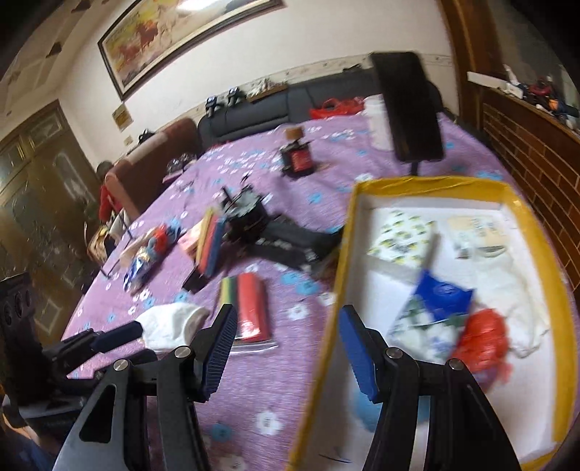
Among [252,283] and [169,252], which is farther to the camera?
[169,252]

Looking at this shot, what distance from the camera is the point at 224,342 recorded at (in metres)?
0.096

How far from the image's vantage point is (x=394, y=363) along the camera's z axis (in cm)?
6.8

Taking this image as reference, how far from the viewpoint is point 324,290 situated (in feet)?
0.726

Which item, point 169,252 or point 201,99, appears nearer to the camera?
point 169,252

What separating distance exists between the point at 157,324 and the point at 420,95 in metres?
0.437

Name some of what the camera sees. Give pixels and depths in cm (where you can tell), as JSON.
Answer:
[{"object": "blue packet", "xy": [443, 295], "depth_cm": 14.7}, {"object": "purple flowered cloth", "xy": [253, 409], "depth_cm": 15.5}, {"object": "dark sofa", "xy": [276, 104], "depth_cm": 130.8}, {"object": "yellow box", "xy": [328, 337], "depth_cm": 15.2}, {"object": "framed painting", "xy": [174, 39]}]

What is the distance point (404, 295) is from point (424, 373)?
0.135 meters

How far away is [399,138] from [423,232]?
0.425ft

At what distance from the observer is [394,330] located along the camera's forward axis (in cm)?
14.9

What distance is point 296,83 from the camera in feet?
4.193

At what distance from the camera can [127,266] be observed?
343 millimetres

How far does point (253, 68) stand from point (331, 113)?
91.4 cm

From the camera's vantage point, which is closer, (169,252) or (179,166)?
(169,252)

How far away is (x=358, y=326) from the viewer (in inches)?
3.78

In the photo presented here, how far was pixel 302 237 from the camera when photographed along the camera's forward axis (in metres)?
0.228

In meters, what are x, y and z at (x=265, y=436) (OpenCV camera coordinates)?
(-0.017, 0.152, 0.134)

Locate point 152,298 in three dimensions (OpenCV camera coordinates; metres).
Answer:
(-0.212, 0.076, 0.301)
